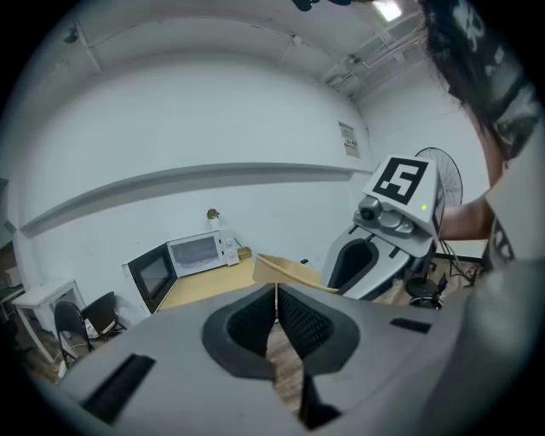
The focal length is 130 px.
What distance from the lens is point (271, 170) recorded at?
1.289 meters

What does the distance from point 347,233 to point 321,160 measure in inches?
57.87

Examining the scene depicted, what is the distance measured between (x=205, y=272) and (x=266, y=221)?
71.2cm

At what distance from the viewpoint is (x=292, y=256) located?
55.32 inches

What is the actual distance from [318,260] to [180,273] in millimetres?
1489

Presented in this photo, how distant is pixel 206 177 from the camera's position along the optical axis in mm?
1037

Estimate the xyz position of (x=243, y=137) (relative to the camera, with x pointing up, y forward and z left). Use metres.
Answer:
(0.715, 1.017, 0.262)

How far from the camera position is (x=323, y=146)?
1400 mm

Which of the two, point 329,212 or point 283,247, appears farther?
point 329,212

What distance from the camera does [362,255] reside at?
14.7 centimetres

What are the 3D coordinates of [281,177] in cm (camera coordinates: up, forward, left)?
(43.3, 133.8, -8.5)

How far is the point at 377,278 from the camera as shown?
0.098 m

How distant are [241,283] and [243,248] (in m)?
0.408

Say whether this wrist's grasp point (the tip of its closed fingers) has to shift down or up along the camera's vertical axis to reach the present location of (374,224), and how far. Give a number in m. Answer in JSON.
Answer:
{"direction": "up", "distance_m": 0.046}

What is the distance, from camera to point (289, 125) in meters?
1.207

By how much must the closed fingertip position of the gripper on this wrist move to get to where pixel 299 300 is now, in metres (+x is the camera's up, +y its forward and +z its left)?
(0.000, -0.036, -0.009)

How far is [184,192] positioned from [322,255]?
1.695 m

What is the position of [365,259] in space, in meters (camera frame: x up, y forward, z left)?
(-0.055, 0.145, -0.122)

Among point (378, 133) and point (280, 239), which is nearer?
point (280, 239)

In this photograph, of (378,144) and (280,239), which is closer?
(280,239)

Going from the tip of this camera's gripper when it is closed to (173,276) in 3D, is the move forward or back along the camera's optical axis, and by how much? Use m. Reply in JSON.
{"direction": "forward", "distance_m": 0.505}

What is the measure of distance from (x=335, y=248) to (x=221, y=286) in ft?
2.141

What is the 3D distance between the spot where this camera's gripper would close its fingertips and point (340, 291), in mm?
67

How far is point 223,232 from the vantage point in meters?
0.781

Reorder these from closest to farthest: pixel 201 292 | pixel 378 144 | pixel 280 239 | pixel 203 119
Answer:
pixel 201 292 < pixel 203 119 < pixel 280 239 < pixel 378 144

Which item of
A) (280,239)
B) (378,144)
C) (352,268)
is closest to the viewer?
(352,268)

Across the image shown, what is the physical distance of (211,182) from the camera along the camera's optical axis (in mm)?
1055
